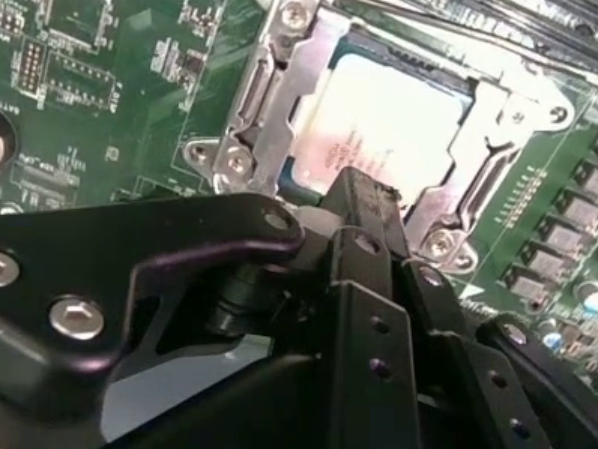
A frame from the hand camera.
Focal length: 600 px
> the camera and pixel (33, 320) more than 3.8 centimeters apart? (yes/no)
Yes
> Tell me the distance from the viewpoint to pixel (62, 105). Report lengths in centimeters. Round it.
Approximately 19 centimeters
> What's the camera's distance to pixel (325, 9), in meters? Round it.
Approximately 0.16 meters
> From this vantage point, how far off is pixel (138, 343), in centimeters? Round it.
Approximately 9 centimeters
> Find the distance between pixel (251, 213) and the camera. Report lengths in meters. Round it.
Approximately 0.11 meters
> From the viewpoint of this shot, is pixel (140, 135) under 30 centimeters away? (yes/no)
Yes
